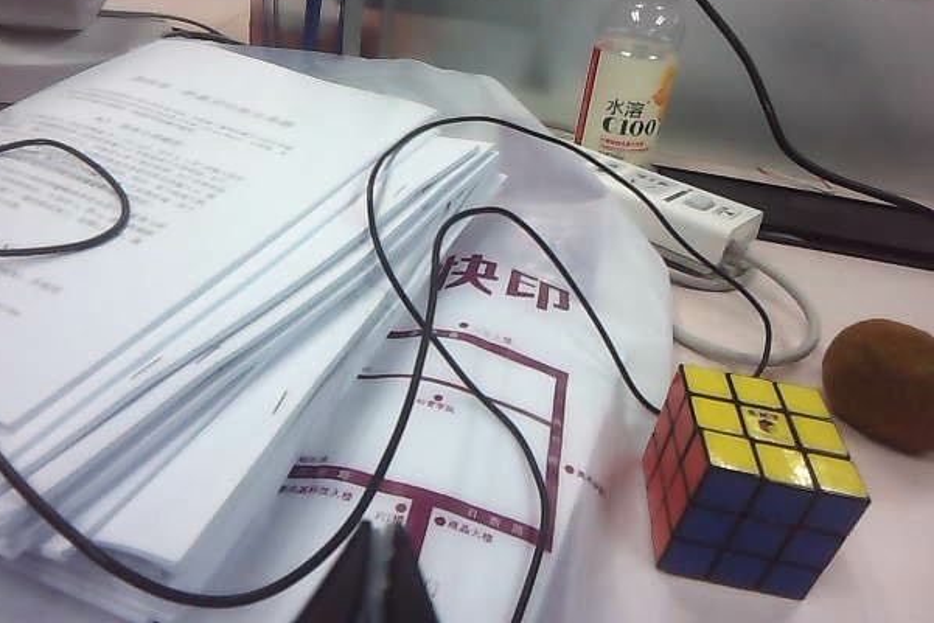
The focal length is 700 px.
Query: Which side of the white power strip is the kiwi not on, right or left?
Result: left
Query: If this photo were rotated 180 degrees, which would then sit nearer the bottom edge, the kiwi or the white power strip?
Result: the white power strip
Query: If the kiwi were knocked directly away from the white power strip, would it slide toward the right or left edge of the picture?
Result: right
